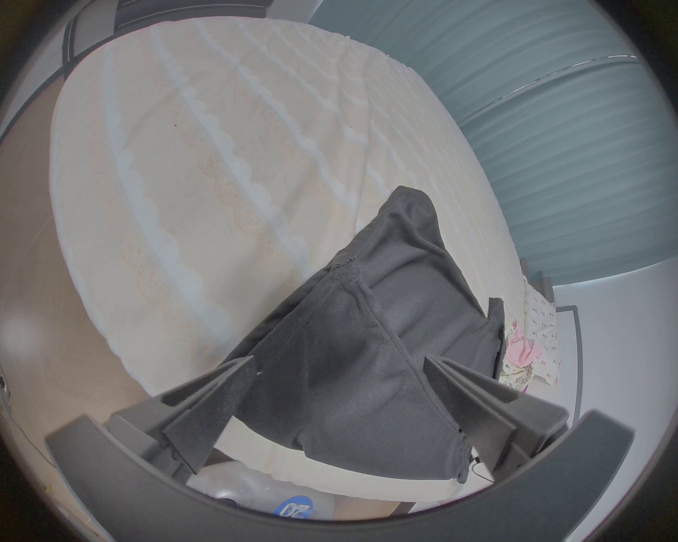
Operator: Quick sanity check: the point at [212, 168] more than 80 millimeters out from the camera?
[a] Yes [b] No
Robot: [a] Yes
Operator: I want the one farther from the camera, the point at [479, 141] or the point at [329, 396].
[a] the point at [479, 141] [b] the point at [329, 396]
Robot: [a] the point at [479, 141]
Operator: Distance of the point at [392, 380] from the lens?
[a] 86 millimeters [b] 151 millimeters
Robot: [b] 151 millimeters
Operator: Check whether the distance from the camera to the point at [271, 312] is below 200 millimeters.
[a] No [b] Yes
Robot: [b] Yes
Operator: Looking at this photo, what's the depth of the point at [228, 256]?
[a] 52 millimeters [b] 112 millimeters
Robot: [b] 112 millimeters
